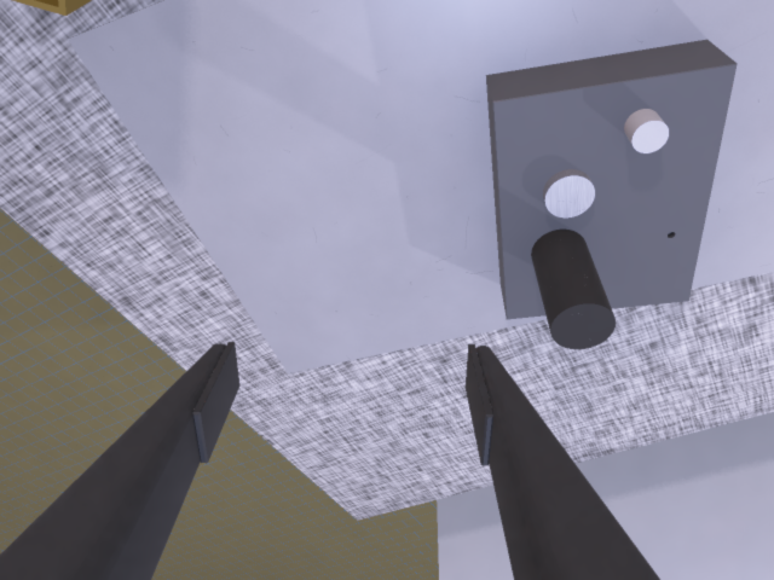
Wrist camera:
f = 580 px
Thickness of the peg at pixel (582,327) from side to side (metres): 0.032
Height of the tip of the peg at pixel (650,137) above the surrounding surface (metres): 0.014
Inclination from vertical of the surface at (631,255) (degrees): 90
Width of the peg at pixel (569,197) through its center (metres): 0.026
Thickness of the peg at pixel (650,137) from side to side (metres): 0.017
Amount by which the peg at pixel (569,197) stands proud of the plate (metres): 0.007
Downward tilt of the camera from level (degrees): 50
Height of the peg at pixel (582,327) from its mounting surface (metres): 0.065
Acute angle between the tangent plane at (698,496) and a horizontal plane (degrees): 90
